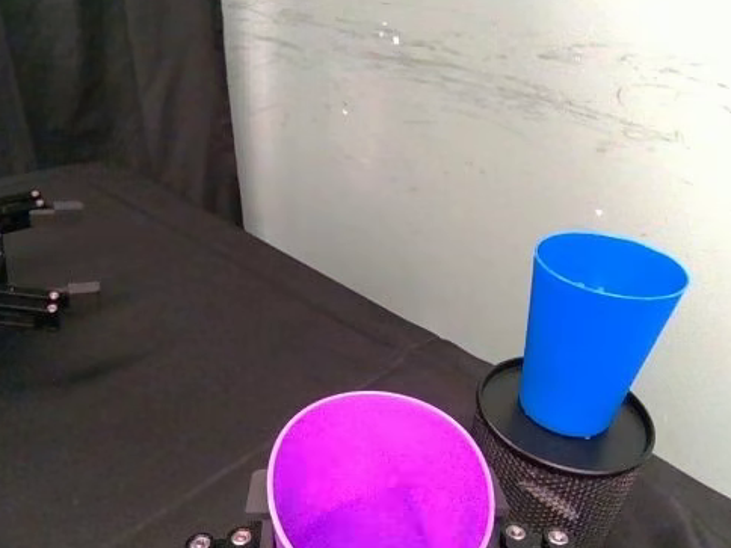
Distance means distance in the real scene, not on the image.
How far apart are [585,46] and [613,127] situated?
0.300ft

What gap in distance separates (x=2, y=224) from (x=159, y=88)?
2.034ft

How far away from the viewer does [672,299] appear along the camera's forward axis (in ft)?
0.791

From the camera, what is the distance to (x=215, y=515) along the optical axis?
13.16 inches

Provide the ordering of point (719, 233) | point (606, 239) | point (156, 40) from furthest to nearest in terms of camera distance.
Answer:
1. point (156, 40)
2. point (719, 233)
3. point (606, 239)

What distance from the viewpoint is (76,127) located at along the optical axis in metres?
0.854

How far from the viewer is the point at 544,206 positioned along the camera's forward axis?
0.739 metres

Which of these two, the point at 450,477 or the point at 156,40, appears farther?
the point at 156,40

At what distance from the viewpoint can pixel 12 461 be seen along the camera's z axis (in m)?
0.354

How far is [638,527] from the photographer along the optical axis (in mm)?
353

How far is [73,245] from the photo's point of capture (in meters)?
0.613

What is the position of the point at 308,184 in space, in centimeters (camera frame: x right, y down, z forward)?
(-9.8, -15.1, 101.8)

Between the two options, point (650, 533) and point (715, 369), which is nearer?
point (650, 533)

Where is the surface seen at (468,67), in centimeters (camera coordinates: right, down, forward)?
(12.7, -25.5, 75.1)

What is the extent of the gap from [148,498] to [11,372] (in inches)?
6.83

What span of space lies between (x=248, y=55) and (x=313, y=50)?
16.4 cm

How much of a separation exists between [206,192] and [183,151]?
0.080m

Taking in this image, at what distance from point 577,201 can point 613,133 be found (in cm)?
8.6

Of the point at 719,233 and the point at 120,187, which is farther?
the point at 120,187

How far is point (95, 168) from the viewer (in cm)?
82.1

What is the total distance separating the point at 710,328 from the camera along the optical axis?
0.653m

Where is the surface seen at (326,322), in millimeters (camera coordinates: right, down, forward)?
(-34, 43, 523)

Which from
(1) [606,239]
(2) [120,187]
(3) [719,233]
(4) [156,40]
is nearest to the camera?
(1) [606,239]
